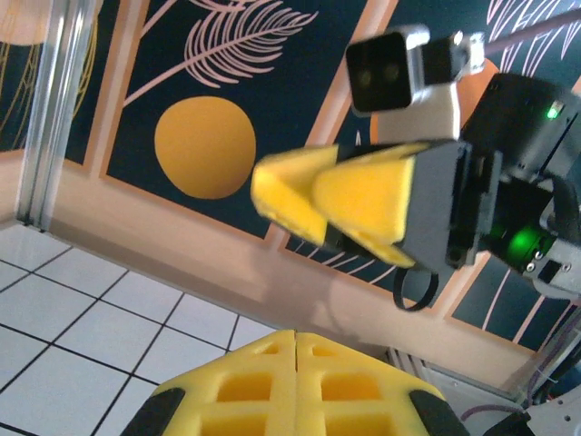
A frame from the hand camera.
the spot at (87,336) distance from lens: 450 millimeters
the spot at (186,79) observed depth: 585 millimeters
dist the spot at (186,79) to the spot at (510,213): 516 millimeters
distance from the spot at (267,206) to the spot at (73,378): 363 millimeters
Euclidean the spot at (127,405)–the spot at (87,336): 112 millimeters
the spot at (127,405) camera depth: 391 millimeters
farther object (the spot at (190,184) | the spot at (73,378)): the spot at (190,184)
